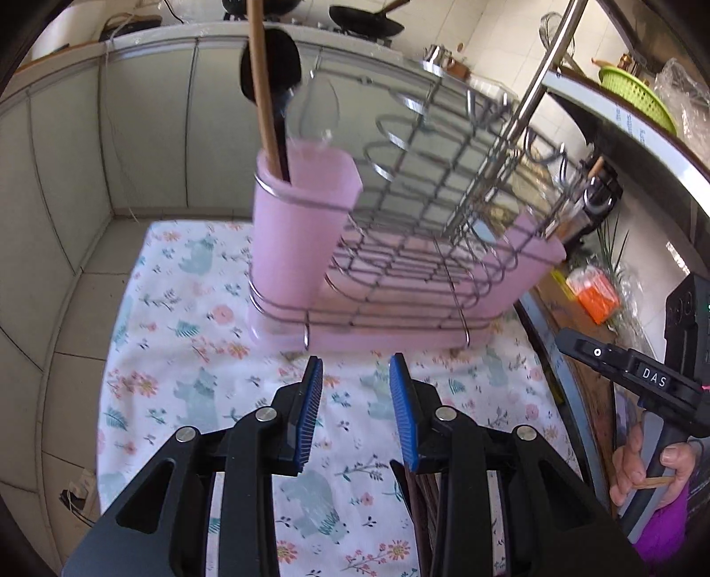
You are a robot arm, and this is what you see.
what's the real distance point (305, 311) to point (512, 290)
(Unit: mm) Roughly 192 millimetres in a straight line.
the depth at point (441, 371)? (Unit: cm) Depth: 27.7 centimetres.
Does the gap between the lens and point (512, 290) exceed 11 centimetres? yep
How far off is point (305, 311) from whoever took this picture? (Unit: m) 0.213 metres.
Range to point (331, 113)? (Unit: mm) About 750 millimetres from the camera.
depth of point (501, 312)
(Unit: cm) Point (501, 312) sits about 26.4 centimetres away.
